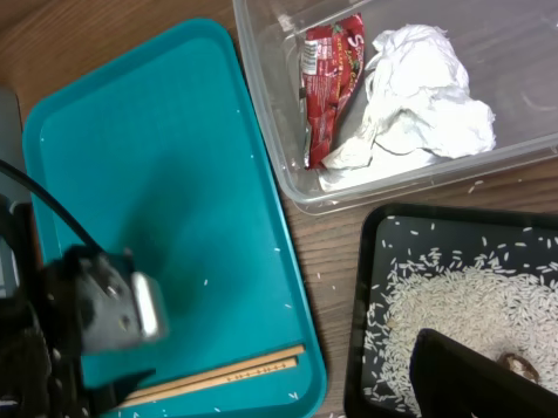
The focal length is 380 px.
The remaining forward travel before the fingers are even with the white tissue is 22.8cm.
In the left-right direction, the red wrapper is displaced from the claw by 9.0cm right.
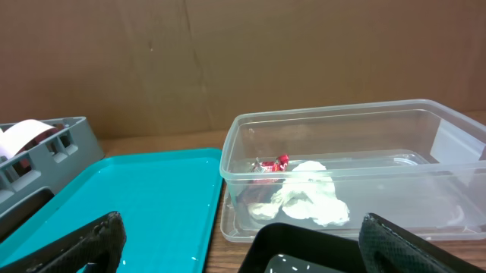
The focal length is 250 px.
The remaining forward travel before the fingers are even with the white tissue at (306, 198) is 19.7cm.
In the left-right direction, the white tissue at (306, 198) is displaced from the claw by 8.8cm right.
